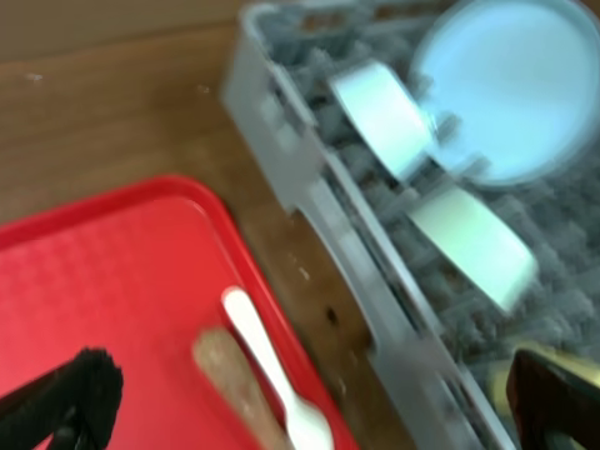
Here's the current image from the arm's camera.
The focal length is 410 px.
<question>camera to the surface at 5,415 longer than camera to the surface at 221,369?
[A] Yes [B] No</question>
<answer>B</answer>
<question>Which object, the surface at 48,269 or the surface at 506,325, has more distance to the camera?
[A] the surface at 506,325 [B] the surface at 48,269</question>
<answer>A</answer>
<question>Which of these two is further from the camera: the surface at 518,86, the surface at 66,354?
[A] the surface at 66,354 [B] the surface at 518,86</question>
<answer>B</answer>
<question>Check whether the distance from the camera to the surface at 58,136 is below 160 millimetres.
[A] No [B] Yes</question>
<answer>A</answer>
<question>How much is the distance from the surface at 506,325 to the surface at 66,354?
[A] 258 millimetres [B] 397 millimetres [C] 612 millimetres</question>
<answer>B</answer>
